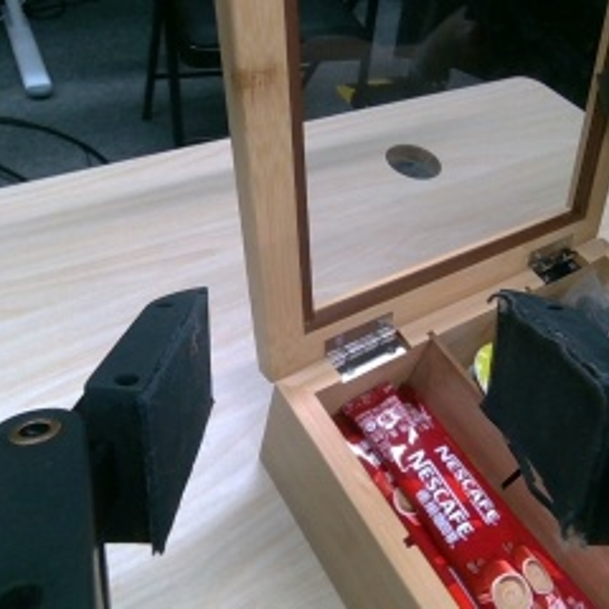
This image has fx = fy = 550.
<question>Would the hinge near (369, 346) make it through a 2 in-wide passage? Yes or no?</question>
<answer>yes</answer>
